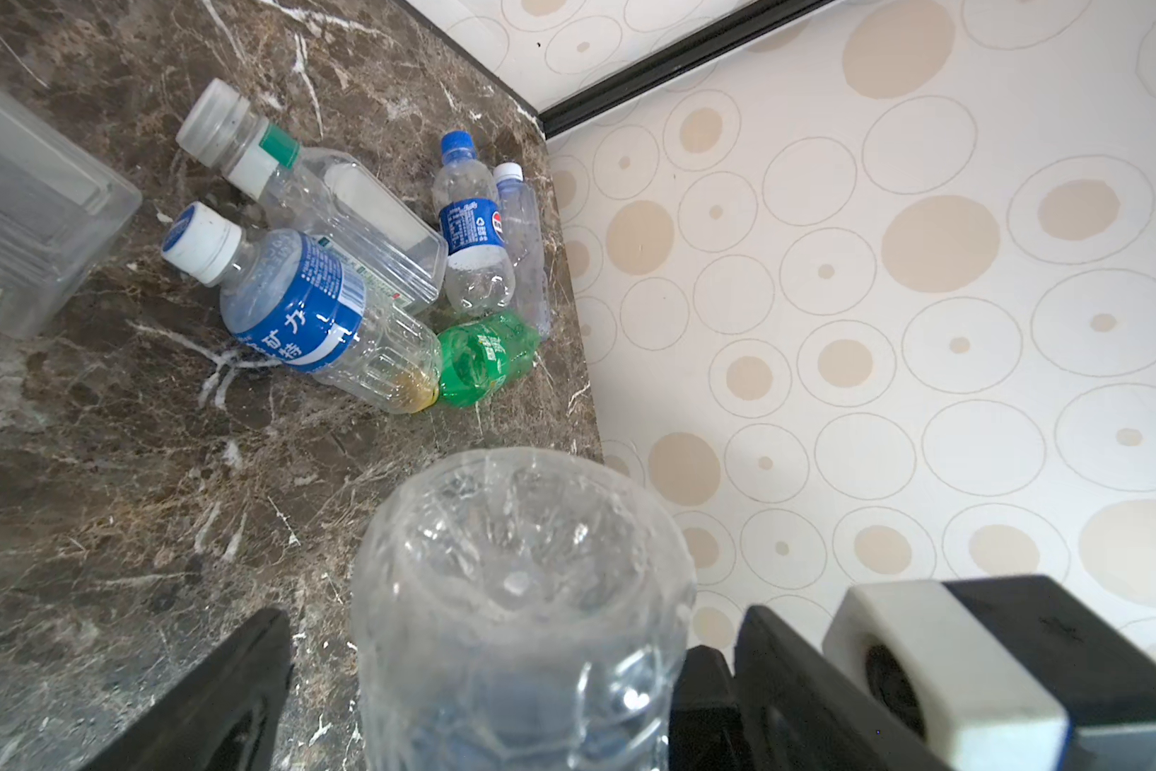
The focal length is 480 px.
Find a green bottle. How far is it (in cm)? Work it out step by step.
Location: (490, 348)
Opposite edges: (475, 321), (497, 389)
Size in pixels = √((497 − 475)² + (389 − 321)²) = 71 px
Actual size ≈ 5.5 cm
Distance = focal length × actual size ÷ size in pixels = 480 × 5.5 ÷ 71 = 37.2 cm
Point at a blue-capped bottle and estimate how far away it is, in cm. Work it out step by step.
Location: (301, 310)
Opposite edges: (175, 223), (436, 397)
Size in pixels = √((436 − 175)² + (397 − 223)²) = 314 px
Actual size ≈ 16.7 cm
Distance = focal length × actual size ÷ size in pixels = 480 × 16.7 ÷ 314 = 25.5 cm
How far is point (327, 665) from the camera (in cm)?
28.2
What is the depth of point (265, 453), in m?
0.272
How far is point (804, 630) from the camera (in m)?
0.648
